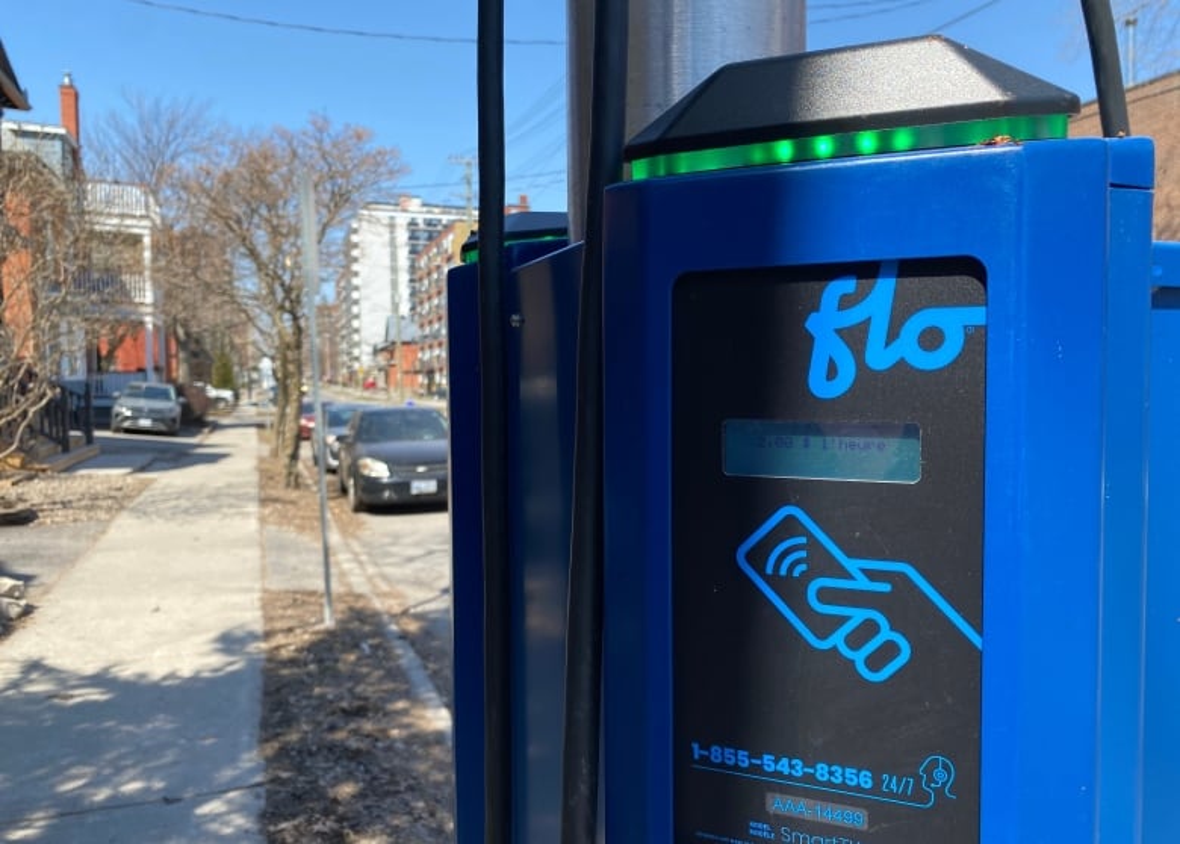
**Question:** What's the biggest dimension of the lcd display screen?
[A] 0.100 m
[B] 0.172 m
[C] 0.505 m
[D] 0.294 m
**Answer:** [A] 0.100 m

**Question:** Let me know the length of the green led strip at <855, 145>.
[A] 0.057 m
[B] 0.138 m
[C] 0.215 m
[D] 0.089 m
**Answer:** [C] 0.215 m

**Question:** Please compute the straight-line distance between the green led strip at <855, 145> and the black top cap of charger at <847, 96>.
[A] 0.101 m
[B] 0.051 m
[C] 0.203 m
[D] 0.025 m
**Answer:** [D] 0.025 m

